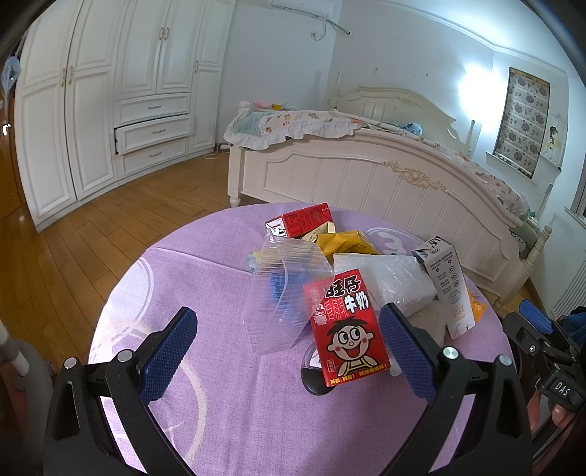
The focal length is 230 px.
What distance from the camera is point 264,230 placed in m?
0.362

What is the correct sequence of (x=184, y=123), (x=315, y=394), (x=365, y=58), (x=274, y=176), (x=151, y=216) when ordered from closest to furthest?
(x=315, y=394) → (x=274, y=176) → (x=151, y=216) → (x=184, y=123) → (x=365, y=58)

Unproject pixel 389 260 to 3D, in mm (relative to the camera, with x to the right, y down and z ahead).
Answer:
(112, 17, 232)

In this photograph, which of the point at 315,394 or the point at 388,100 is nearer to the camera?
the point at 315,394

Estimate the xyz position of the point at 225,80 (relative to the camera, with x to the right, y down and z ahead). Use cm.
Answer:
(-75.5, -198.3, 211.5)

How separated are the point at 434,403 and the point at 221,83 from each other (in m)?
2.980

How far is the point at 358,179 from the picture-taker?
37.37 inches

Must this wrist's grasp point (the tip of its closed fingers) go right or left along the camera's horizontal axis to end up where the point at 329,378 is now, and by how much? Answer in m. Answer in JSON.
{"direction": "right", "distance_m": 0.032}

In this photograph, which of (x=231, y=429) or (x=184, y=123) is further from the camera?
(x=184, y=123)

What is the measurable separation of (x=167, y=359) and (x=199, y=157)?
293.4 centimetres

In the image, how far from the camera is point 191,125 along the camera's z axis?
2025mm

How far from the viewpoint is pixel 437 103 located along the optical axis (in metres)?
2.014

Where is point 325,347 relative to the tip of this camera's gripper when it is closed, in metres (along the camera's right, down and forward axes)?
(0.030, 0.047, 0.033)

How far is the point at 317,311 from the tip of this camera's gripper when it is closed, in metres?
0.061

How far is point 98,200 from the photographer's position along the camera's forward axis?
1.312 metres

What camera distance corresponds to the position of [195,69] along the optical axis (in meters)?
1.646

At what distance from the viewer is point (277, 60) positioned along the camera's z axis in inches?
84.65

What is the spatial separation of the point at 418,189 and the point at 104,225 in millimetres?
1778

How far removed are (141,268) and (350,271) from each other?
231mm

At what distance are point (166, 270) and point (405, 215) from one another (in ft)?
3.062

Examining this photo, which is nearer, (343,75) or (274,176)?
(274,176)

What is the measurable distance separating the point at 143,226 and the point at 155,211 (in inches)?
8.36

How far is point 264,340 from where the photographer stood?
0.605ft

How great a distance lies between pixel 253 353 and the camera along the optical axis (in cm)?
18.7

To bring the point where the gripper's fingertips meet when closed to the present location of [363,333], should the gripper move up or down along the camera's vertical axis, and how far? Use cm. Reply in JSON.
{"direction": "down", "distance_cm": 3.5}

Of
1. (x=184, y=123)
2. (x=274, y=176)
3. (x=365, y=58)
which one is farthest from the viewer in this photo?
(x=365, y=58)

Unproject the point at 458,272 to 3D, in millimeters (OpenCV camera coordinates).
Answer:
(198, 32, 205)
